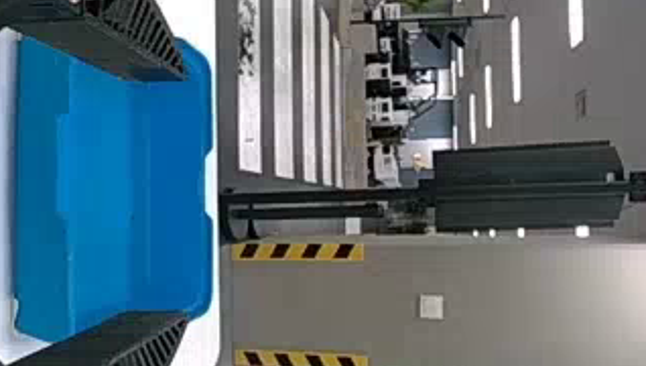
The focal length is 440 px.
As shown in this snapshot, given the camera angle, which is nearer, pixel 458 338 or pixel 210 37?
pixel 210 37

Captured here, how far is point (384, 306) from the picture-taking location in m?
2.451

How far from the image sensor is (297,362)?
2.538 metres

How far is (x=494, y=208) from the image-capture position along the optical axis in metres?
1.715

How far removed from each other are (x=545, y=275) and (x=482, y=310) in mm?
382

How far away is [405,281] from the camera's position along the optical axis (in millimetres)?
2438

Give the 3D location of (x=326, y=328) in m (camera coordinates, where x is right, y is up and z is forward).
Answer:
(0.020, -0.834, 2.511)

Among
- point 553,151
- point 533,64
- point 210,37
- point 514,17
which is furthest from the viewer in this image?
point 514,17

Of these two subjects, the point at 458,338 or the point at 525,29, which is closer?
the point at 458,338

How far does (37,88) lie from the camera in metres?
0.364

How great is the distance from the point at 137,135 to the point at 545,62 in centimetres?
570.8

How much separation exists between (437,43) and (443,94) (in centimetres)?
132.6

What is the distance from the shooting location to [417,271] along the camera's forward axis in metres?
2.427

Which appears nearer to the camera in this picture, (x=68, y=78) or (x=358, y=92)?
(x=68, y=78)

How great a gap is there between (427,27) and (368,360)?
585.1 cm

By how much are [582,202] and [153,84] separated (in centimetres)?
162.6

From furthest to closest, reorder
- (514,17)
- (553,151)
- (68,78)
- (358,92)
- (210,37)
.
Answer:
(358,92) > (514,17) > (553,151) > (210,37) > (68,78)

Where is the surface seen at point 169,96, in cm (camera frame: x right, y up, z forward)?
(-19.2, 10.9, 56.7)

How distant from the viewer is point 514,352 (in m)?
2.297

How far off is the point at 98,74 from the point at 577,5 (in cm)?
488.9

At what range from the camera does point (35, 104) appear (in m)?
0.362

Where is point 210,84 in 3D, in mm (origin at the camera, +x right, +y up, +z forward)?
(-146, 128, 585)

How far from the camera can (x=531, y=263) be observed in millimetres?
2307
